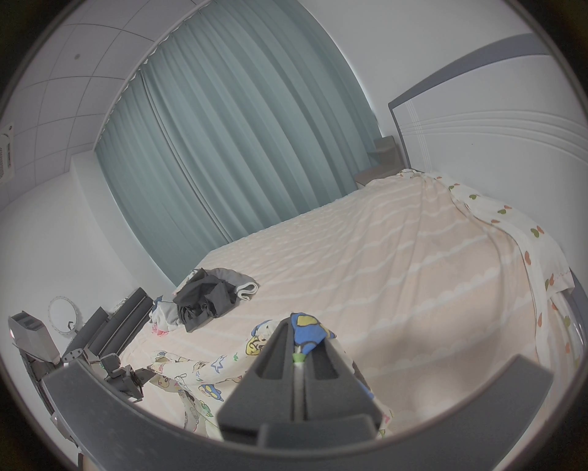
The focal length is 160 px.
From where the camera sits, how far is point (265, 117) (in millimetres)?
1093

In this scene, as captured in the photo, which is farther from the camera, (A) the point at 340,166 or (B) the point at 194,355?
(A) the point at 340,166

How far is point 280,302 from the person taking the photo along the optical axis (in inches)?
18.90

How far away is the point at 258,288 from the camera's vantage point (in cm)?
60.6

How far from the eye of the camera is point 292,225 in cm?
106.3

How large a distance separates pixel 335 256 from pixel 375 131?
1203 millimetres

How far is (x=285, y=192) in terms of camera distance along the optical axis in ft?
4.52

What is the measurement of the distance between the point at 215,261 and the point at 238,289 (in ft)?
2.49

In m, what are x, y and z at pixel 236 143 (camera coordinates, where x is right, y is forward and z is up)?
(-0.492, 1.203, 0.794)

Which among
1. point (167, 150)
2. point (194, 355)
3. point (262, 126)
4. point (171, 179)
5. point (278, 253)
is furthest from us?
point (171, 179)

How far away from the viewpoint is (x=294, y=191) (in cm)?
137.1

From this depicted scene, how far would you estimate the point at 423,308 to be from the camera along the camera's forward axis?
0.631 ft

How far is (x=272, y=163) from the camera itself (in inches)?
50.01

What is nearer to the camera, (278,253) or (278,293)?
(278,293)

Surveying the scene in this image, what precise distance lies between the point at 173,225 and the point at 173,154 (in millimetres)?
859

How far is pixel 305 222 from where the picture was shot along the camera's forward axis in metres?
0.98

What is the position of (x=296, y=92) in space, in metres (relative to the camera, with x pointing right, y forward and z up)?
(0.021, 0.989, 1.132)

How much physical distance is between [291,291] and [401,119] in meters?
1.03

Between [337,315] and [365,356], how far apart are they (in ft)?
0.40

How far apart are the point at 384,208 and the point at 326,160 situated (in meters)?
0.92

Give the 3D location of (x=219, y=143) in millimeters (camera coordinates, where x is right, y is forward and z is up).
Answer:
(-661, 1211, 818)

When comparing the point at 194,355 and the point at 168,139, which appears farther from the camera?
the point at 168,139

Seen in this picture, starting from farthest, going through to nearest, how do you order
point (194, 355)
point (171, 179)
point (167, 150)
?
point (171, 179) → point (167, 150) → point (194, 355)
